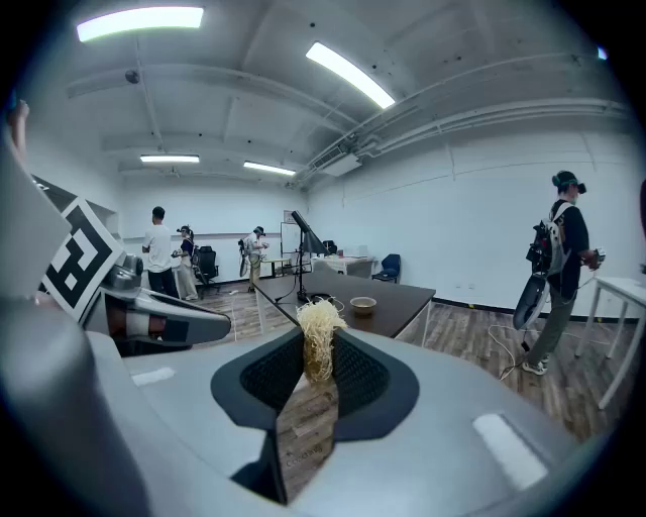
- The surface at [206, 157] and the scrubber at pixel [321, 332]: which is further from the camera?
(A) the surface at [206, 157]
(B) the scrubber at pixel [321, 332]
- (A) the surface at [206, 157]
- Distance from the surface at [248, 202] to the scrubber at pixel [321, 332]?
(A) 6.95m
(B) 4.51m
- (B) 4.51m
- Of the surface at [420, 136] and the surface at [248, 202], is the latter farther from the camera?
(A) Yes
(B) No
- (A) Yes
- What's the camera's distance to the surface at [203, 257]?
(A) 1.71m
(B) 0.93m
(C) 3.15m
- (C) 3.15m
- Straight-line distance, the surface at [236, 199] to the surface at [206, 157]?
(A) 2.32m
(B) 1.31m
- (B) 1.31m
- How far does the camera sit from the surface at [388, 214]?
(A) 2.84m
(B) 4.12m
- (A) 2.84m
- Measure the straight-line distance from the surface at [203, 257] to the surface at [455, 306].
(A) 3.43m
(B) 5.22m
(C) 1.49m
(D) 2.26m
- (B) 5.22m
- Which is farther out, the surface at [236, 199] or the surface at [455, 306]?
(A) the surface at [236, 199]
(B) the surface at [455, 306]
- (A) the surface at [236, 199]
